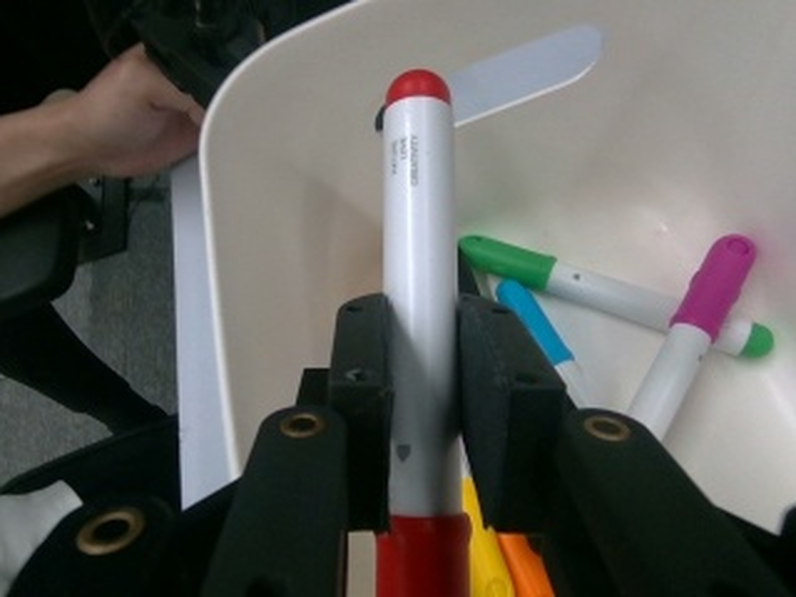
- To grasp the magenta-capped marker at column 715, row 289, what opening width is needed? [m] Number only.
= 0.017
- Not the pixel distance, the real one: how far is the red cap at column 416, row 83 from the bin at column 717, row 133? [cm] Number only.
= 16.1
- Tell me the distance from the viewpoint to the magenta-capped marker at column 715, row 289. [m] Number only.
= 0.208
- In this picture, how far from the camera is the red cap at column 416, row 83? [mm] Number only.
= 107
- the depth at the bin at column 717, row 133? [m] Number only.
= 0.206
